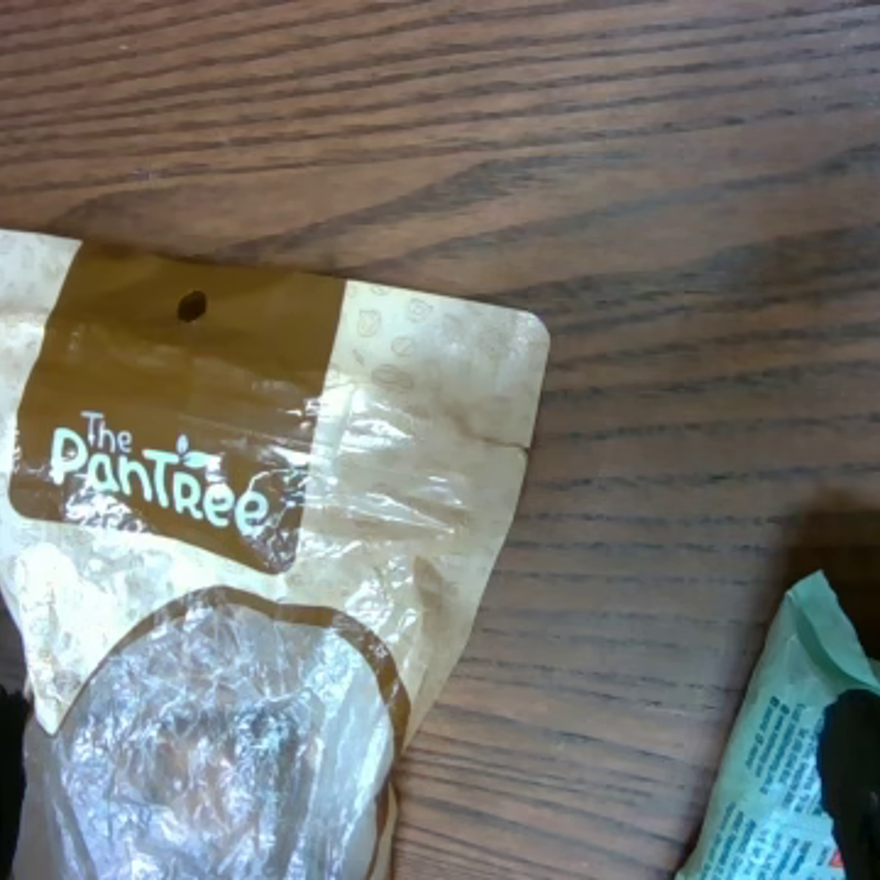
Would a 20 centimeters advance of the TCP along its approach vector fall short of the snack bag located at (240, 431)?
no

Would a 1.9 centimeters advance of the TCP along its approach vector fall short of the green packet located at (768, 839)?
yes

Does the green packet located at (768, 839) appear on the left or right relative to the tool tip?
right

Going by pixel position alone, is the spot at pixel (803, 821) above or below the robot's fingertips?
below

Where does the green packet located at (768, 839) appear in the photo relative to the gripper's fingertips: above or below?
below

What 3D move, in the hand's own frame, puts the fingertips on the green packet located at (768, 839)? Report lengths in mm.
62 millimeters to the right, then 61 millimeters down, then 33 millimeters forward

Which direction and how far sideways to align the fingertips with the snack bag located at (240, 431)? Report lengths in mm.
43 millimeters to the left

